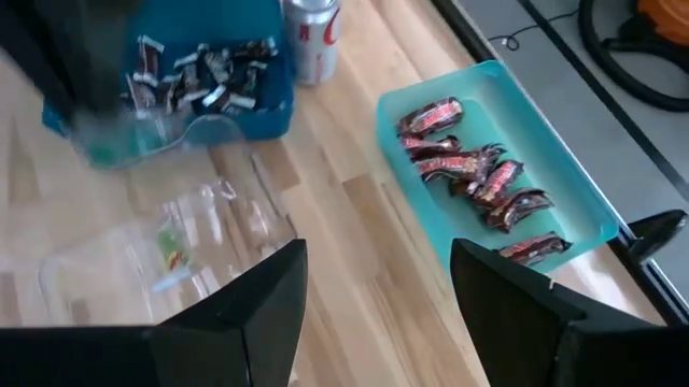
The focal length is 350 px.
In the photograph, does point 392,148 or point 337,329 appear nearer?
point 337,329

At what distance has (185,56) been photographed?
468 millimetres

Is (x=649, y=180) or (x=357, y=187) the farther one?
(x=649, y=180)

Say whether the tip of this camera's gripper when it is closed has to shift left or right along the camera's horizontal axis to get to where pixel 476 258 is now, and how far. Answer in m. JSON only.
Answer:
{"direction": "right", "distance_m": 0.021}

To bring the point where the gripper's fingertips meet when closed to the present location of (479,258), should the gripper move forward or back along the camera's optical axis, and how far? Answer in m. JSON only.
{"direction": "back", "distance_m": 0.021}

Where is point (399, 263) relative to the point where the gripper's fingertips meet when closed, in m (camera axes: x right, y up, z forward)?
(0.045, -0.062, 0.292)

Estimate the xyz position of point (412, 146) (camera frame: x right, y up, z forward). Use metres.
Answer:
(0.075, 0.057, 0.425)

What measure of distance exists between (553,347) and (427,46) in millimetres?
539

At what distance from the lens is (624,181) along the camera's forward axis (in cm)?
153.5

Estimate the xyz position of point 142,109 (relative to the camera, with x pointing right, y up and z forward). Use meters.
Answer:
(-0.252, 0.102, 0.418)

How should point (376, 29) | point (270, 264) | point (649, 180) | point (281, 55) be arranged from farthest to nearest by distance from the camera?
1. point (649, 180)
2. point (376, 29)
3. point (281, 55)
4. point (270, 264)

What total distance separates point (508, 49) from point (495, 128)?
1.548 metres

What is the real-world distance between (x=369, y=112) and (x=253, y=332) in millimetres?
436

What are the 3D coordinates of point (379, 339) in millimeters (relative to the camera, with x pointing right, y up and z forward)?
(30, -154, 368)

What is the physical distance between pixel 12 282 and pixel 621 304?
26.21 inches

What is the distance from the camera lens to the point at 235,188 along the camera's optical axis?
412 millimetres

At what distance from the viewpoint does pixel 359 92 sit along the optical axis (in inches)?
19.09

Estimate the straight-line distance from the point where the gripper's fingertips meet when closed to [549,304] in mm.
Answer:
52

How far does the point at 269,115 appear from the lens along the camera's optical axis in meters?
0.393

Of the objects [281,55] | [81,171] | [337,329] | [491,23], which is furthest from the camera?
[491,23]

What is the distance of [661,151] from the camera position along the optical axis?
63.73 inches

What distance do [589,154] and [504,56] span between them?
2.031 feet

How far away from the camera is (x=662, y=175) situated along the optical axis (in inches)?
61.66

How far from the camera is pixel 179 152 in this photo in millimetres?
421

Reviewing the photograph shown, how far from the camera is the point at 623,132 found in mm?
1636

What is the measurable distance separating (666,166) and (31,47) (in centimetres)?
214.5

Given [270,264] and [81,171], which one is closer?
[270,264]
